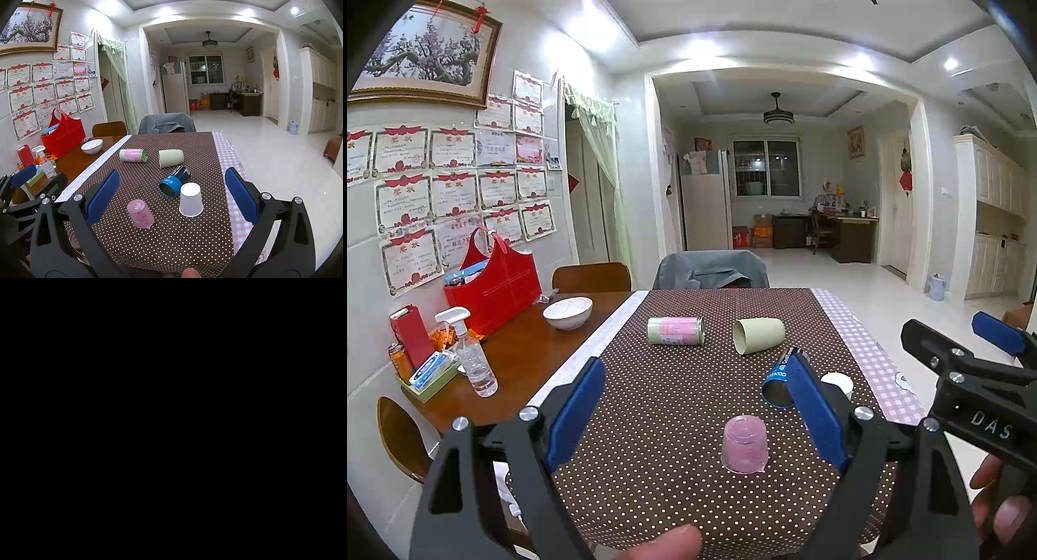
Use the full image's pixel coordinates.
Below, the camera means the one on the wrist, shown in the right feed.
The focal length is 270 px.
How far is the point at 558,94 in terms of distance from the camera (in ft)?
4.120

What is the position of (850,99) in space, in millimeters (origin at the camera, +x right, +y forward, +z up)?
(2349, 2714, 2835)

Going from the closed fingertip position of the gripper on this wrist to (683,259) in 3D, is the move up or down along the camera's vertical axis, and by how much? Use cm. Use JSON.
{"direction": "up", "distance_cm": 17.1}

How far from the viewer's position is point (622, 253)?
8.353ft

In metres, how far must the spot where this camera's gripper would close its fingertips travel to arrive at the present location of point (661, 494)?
0.278

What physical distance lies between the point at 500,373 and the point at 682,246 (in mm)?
3331

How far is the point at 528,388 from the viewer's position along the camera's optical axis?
1.570 ft

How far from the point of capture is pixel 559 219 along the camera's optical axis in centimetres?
149.4

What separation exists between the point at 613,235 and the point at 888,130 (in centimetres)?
399.8

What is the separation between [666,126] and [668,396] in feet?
10.712

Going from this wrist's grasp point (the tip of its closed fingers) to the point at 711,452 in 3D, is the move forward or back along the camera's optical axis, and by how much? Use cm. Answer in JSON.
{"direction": "forward", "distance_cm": 20.8}

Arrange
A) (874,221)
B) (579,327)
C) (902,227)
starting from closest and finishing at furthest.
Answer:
(579,327)
(902,227)
(874,221)

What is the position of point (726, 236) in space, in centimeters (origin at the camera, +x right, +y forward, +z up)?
(51.2, 401.3, 80.2)

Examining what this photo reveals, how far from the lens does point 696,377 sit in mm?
517

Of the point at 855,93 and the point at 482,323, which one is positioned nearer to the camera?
the point at 482,323

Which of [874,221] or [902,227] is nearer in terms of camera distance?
[902,227]

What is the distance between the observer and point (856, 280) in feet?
9.546

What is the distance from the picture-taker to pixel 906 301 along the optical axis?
219.7 centimetres

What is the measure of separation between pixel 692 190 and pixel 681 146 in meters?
0.757

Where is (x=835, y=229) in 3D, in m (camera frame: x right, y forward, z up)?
(2.261, 3.748, 0.945)

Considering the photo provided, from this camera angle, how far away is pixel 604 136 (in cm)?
197.6

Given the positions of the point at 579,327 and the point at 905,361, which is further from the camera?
the point at 905,361

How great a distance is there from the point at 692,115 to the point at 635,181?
2.425 metres

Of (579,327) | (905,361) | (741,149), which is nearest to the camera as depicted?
(579,327)

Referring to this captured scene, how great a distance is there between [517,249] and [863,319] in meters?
2.572

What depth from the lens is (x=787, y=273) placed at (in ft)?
11.003

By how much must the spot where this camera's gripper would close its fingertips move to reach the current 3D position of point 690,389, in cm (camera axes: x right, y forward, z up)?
(-0.6, 35.3, -15.8)
